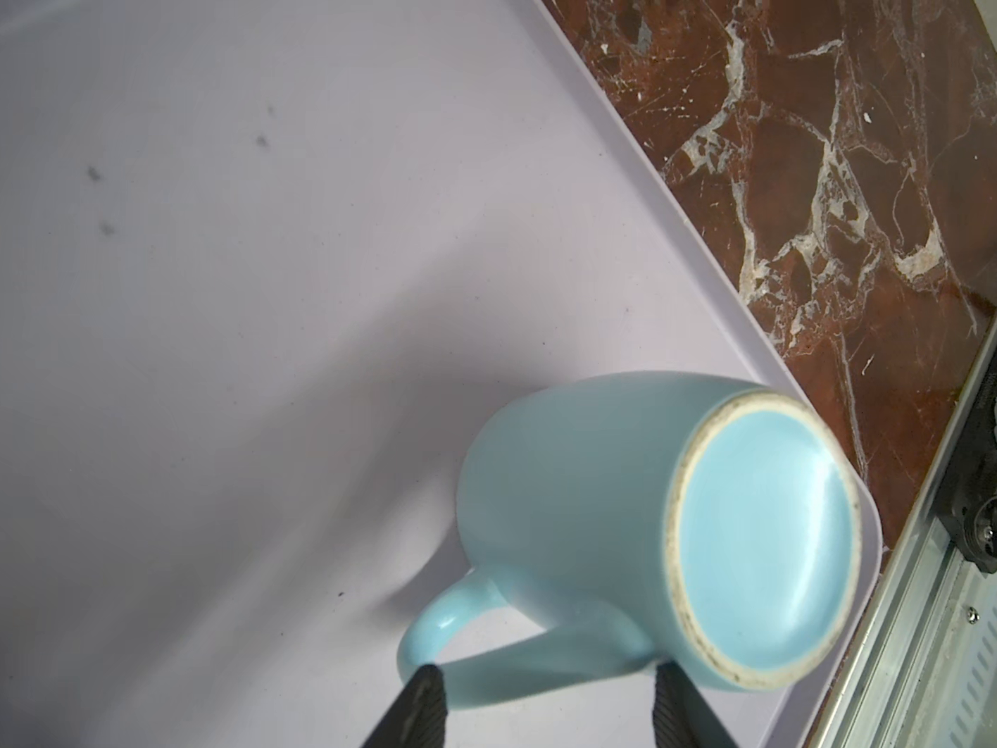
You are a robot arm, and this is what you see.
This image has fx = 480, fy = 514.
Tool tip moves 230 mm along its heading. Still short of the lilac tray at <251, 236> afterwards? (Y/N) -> N
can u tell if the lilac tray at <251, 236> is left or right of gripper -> left
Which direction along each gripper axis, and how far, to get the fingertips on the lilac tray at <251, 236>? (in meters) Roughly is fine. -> 0.09 m to the left / 0.07 m up / 0.10 m forward
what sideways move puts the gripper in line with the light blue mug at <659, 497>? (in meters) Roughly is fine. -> 0.02 m to the right
